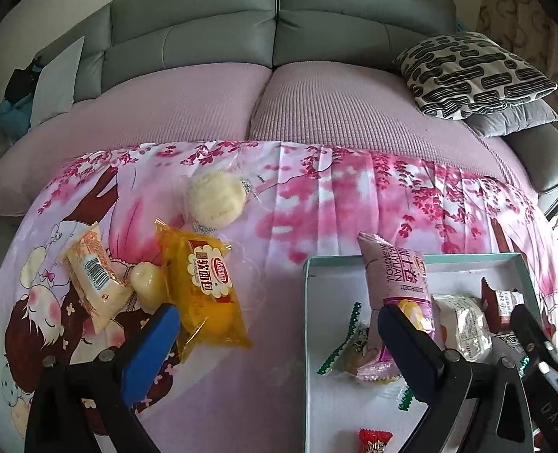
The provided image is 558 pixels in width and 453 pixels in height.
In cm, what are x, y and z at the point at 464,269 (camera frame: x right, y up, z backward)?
(20.4, -4.5, -19.7)

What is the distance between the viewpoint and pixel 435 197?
0.26m

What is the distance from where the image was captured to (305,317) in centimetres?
15.1

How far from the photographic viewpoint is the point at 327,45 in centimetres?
62.4

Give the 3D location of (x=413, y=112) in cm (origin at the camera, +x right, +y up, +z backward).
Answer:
(28.2, 24.4, -39.5)

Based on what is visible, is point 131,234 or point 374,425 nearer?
point 374,425

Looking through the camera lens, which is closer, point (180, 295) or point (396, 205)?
point (180, 295)

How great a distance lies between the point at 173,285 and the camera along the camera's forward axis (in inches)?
5.80

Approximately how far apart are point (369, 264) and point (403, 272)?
2.7 centimetres

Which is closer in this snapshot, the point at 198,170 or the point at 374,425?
the point at 374,425

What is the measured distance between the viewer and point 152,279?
0.547ft

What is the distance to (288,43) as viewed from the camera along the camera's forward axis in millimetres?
651

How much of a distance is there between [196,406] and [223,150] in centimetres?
29.6

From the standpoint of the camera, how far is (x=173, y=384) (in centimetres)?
14.3

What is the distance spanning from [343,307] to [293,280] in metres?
0.05

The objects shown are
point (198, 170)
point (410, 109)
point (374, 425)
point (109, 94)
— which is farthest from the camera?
point (109, 94)

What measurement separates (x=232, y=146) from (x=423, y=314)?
30.0cm

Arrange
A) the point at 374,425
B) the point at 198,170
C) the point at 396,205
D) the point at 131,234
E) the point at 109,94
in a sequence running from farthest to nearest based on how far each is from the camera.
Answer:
the point at 109,94, the point at 198,170, the point at 396,205, the point at 131,234, the point at 374,425

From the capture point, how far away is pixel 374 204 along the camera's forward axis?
0.25m

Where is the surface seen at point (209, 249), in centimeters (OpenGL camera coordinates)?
(-5.2, -1.7, -17.0)

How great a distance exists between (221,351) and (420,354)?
14.7 centimetres

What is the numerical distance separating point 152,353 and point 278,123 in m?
0.39

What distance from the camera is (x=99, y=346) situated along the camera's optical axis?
0.500ft
